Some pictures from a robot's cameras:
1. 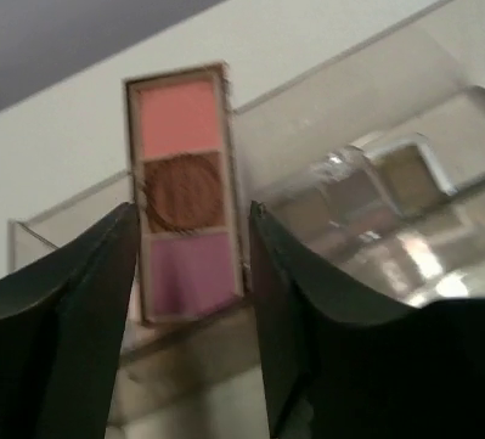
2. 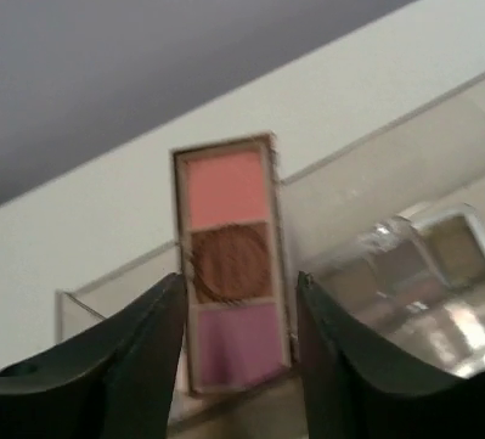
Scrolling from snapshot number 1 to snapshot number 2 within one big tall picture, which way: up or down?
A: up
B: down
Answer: A: up
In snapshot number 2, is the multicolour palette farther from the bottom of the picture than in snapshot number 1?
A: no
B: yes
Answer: A: no
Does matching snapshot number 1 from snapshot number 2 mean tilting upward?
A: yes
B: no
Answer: B: no
